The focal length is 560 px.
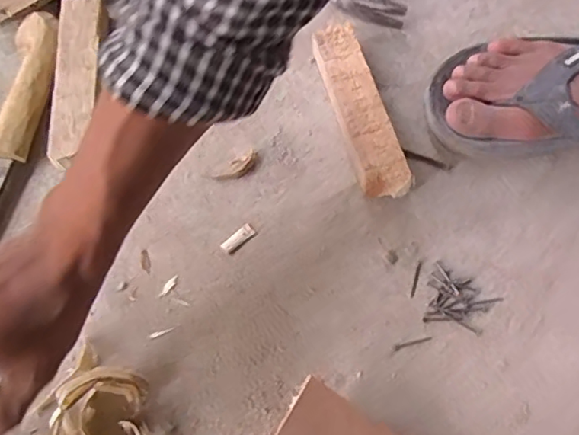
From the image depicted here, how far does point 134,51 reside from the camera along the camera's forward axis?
0.934 feet

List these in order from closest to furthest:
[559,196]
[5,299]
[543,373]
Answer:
[5,299], [543,373], [559,196]

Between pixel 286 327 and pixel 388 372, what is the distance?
8.5 centimetres

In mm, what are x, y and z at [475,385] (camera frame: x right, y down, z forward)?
(140, 127, 426)

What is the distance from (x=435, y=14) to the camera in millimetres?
552

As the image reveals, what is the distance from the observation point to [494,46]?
1.667ft

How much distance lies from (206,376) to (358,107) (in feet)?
0.832

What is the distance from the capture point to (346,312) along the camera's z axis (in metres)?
0.443

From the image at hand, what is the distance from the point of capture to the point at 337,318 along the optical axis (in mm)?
441

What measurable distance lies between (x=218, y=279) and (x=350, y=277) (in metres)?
0.107

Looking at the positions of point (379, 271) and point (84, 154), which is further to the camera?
point (379, 271)

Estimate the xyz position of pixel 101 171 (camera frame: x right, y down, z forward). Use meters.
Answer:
(-0.102, -0.025, 0.299)

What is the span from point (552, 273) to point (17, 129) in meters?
0.460

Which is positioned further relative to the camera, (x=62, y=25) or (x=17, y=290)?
(x=62, y=25)

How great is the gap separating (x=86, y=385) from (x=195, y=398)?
0.081 meters

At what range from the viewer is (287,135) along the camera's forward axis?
49.8 cm

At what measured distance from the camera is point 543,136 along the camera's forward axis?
47.7 centimetres

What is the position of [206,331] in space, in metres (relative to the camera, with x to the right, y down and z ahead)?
(-0.065, 0.089, 0.435)

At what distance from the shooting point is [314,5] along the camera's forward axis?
29.3cm

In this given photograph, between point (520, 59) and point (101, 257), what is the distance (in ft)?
1.309

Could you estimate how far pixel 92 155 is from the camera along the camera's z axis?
0.305 meters

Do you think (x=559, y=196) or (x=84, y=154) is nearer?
(x=84, y=154)

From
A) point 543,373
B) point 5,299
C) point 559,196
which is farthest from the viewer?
point 559,196
